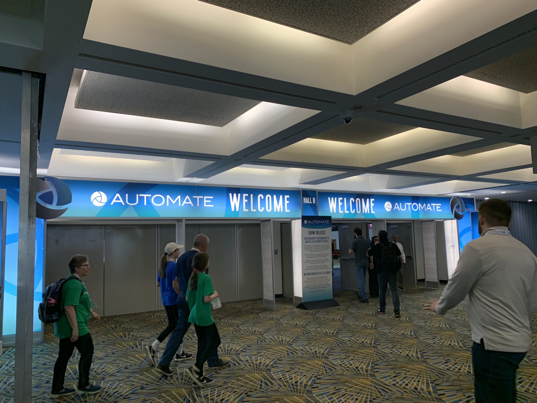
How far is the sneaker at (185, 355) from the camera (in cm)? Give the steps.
Edge pixels: (174, 357), (193, 354)
True size across the view ≈ 26.1 cm
Apparent size = √((193 − 174)² + (357 − 354)²) = 19 px
Focal length ≈ 400 px
Distance from the camera = focal length × true size / apparent size = 400 × 26.1 / 19 = 549.5 cm
